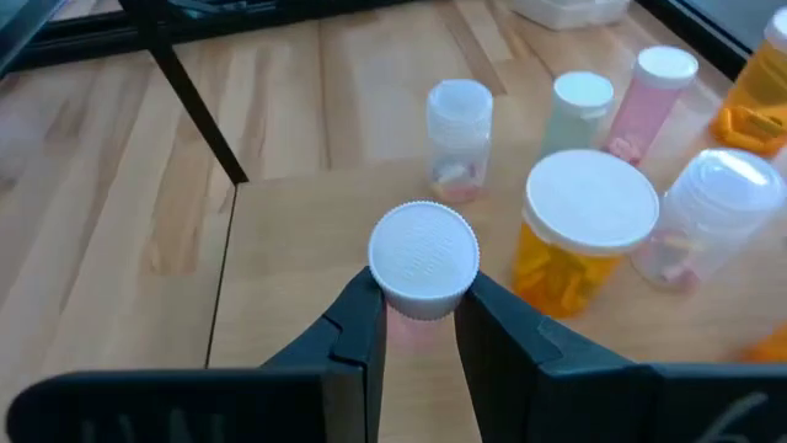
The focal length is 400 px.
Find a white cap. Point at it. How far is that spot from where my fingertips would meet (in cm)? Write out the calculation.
Where the fingertips would meet: pixel (430, 291), depth: about 10.9 cm
White cap: pixel (424, 256), depth: about 9.6 cm
Ahead = object depth - fingertip depth = 9.6 - 10.9 = -1.3 cm
Right of the fingertips: about -0.3 cm
Down from the fingertips: about -1.1 cm
Total distance = sqrt(ahead^2 + right^2 + down^2) = sqrt((-1.3)^2 + (-0.3)^2 + (-1.1)^2) = 1.7 cm
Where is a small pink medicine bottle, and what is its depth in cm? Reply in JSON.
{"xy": [665, 68], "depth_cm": 17.8}
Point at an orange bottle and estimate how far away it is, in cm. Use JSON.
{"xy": [750, 123], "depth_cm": 21.4}
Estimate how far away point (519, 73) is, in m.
0.35
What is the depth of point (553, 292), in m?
0.15
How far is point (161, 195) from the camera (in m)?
0.30
